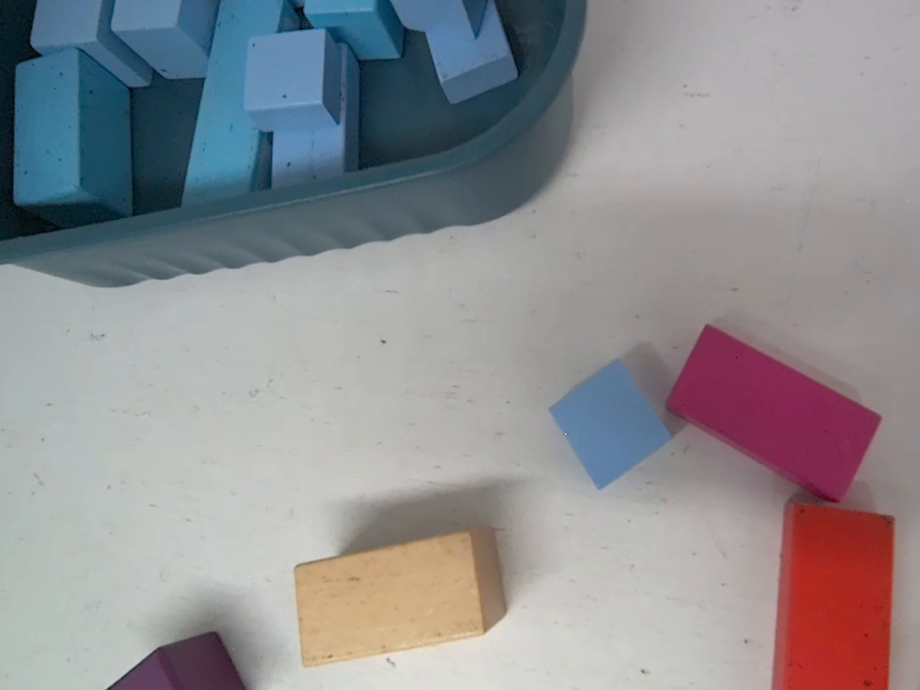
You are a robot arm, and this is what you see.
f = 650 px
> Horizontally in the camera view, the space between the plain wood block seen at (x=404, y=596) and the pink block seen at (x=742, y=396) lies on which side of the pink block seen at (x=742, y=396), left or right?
left
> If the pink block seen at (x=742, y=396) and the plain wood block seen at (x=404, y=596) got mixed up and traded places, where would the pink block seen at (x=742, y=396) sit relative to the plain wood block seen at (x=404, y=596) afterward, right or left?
left
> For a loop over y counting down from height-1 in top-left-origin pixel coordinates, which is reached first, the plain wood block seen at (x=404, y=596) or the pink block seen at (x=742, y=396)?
the plain wood block
